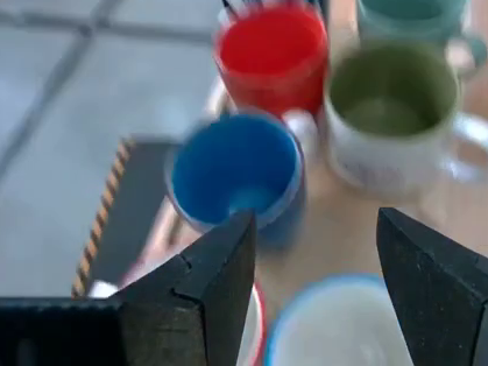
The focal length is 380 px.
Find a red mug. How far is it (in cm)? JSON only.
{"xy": [270, 46], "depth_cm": 31.4}
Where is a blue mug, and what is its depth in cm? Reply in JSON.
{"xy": [234, 168], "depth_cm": 28.8}
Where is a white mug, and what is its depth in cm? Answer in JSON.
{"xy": [397, 119], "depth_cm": 31.5}
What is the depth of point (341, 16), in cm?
50.0
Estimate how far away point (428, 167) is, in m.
0.283
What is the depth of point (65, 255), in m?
1.310
